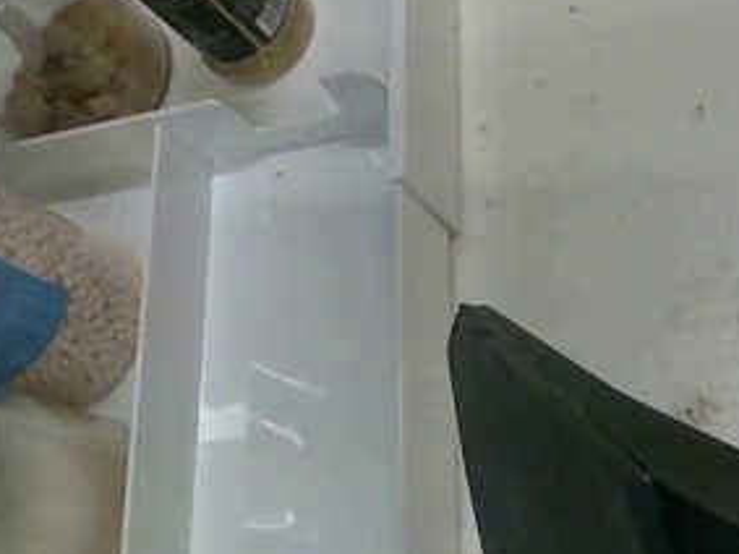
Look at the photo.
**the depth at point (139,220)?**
Point (139,220) lies at roughly 0.340 m from the camera.

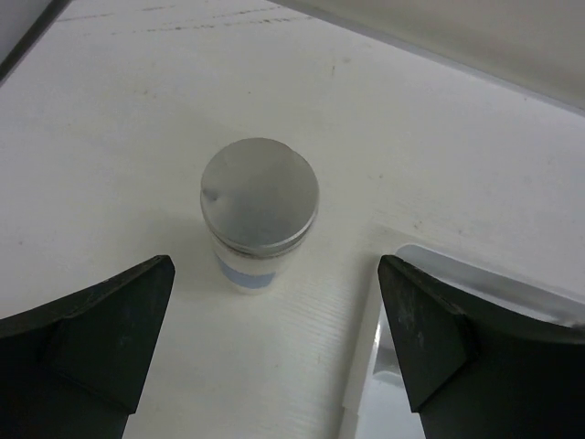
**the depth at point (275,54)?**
Point (275,54) lies at roughly 0.388 m from the camera.

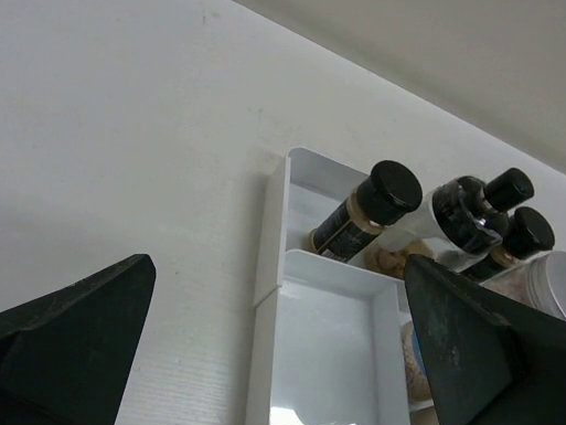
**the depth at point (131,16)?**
Point (131,16) lies at roughly 0.424 m from the camera.

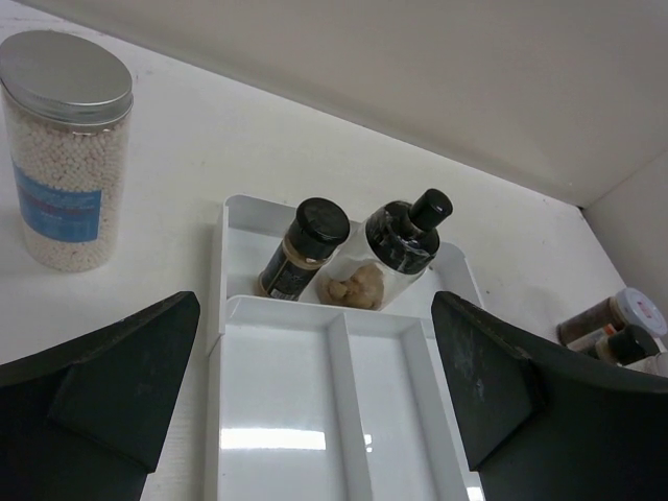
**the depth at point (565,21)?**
Point (565,21) lies at roughly 0.530 m from the camera.

